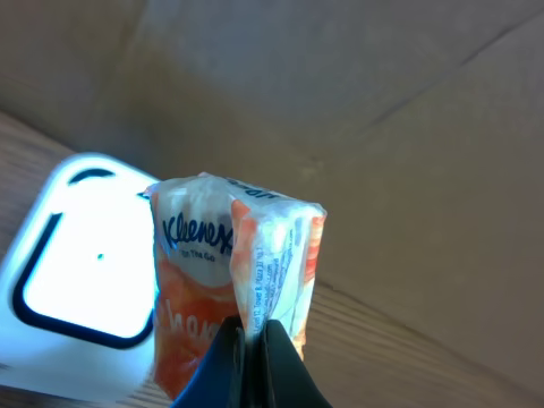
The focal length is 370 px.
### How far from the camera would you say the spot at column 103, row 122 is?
26.6 centimeters

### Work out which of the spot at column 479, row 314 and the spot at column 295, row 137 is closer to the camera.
the spot at column 295, row 137

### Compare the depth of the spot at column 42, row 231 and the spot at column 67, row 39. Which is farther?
the spot at column 67, row 39

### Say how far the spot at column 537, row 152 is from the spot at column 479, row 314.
22.3 centimeters

